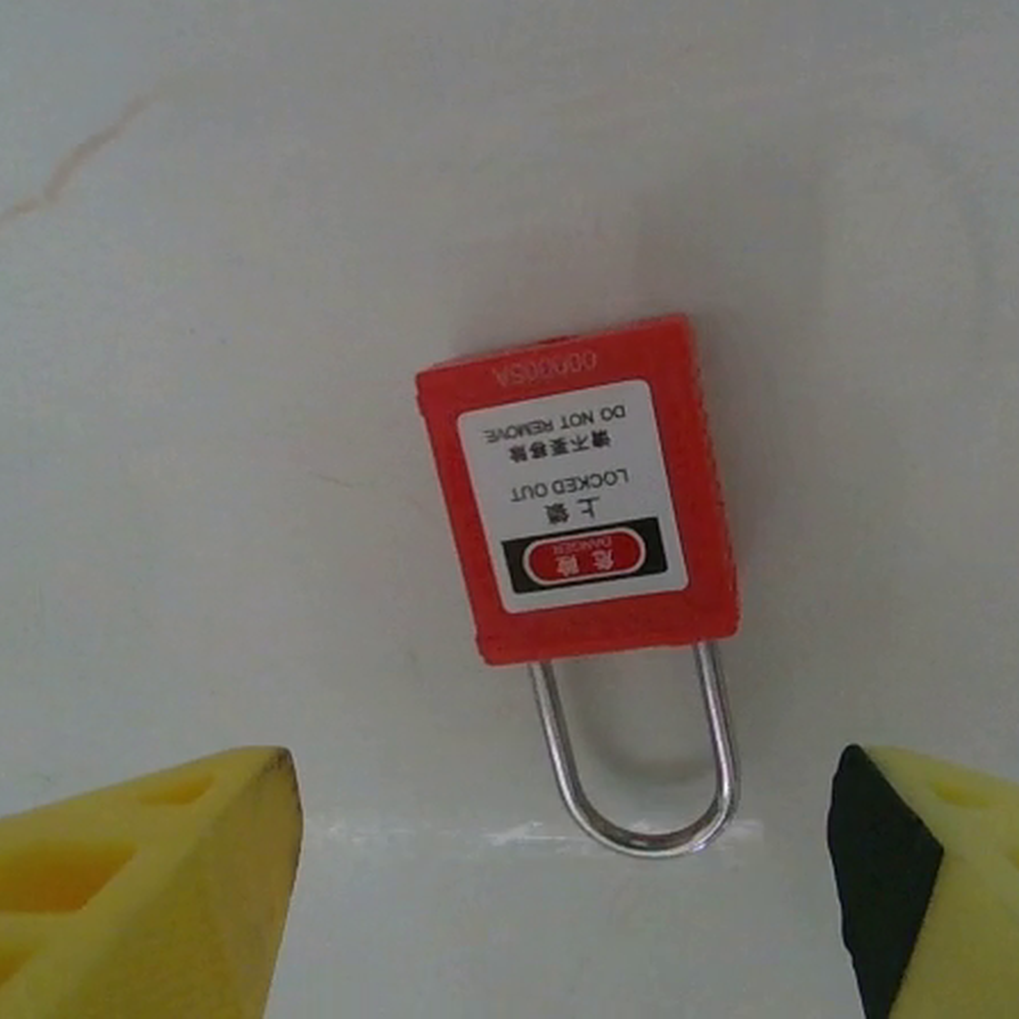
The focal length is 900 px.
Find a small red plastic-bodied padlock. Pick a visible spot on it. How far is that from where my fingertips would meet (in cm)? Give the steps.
Where the fingertips would meet: at (569, 792), depth ≈ 9.4 cm
Small red plastic-bodied padlock: at (573, 450), depth ≈ 12.3 cm
Forward = object depth - fingertip depth = 12.3 - 9.4 = 2.9 cm
Right of the fingertips ≈ 0.1 cm
Down from the fingertips ≈ -3.7 cm
Straight-line distance = sqrt(forward^2 + right^2 + down^2) = sqrt(2.9^2 + 0.1^2 + (-3.7)^2) = 4.7 cm
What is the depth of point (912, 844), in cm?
7.4
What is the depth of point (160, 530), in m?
0.161
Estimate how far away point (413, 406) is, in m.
0.147
